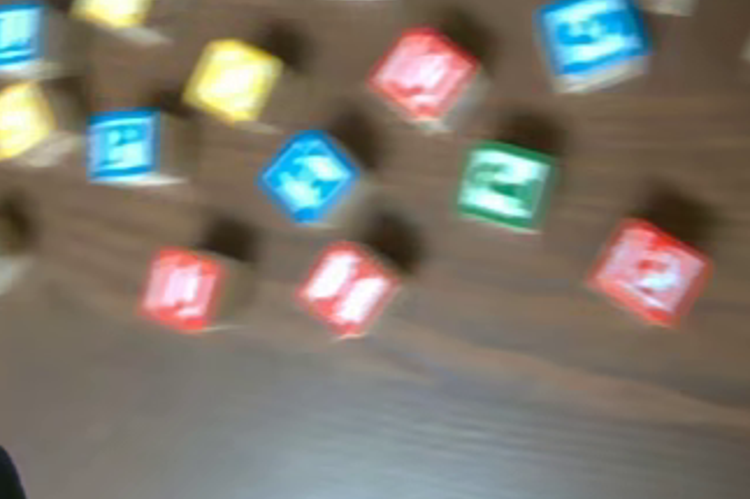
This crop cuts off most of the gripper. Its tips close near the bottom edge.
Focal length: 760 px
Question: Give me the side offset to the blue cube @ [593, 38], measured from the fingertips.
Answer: right by 8.2 cm

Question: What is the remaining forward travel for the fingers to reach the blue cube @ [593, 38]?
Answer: about 21.9 cm

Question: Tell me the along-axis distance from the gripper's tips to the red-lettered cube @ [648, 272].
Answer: about 17.0 cm

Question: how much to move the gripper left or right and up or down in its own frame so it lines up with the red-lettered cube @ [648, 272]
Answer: right by 9.9 cm, then down by 6.4 cm

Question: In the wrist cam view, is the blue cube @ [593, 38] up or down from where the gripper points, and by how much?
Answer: up by 1.1 cm

